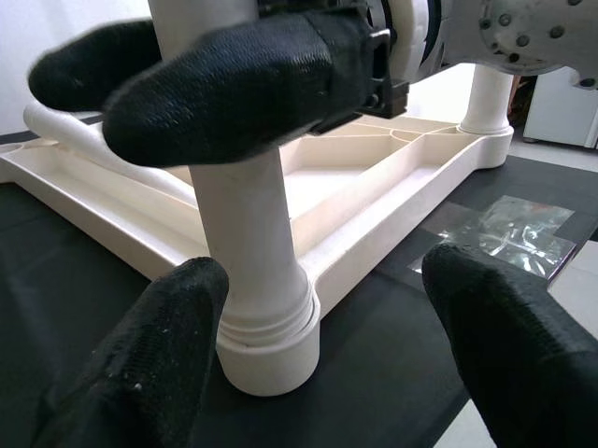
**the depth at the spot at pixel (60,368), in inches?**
8.1 inches

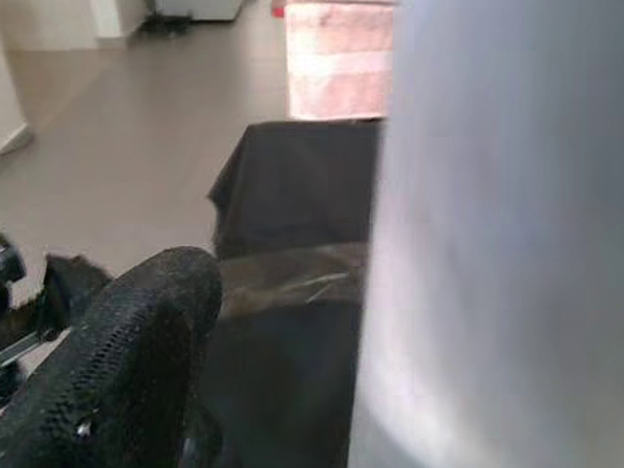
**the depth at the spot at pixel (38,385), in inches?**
2.5 inches

